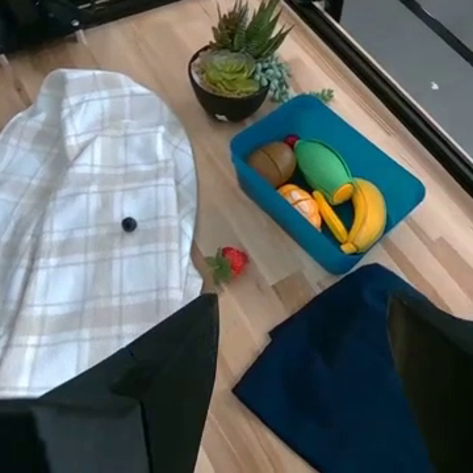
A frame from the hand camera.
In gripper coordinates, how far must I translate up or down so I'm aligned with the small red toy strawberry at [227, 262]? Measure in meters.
down by 0.118 m

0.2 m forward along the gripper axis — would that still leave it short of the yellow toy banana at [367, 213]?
yes

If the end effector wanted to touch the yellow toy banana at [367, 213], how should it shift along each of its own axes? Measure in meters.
right by 0.095 m, down by 0.083 m, forward by 0.348 m

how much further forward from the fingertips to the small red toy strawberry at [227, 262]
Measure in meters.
0.296 m

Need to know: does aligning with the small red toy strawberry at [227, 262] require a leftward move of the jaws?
yes

